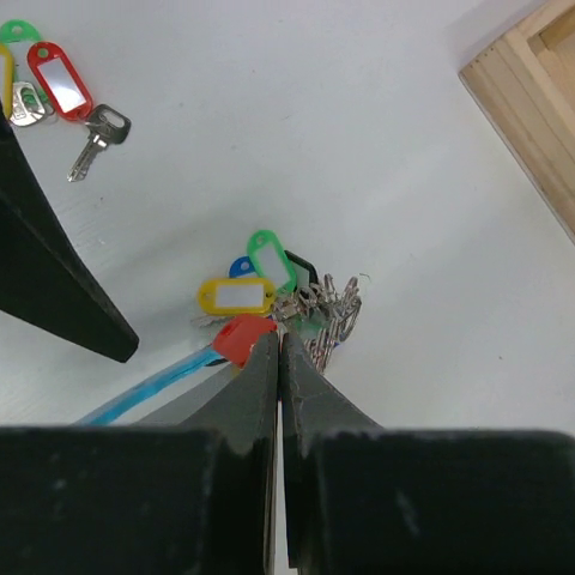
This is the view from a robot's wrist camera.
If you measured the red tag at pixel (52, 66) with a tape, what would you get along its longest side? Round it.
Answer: 5 cm
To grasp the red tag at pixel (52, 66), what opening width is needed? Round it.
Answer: 2 cm
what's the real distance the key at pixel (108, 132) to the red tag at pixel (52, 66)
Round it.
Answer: 5 cm
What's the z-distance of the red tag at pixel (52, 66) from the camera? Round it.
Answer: 27 cm
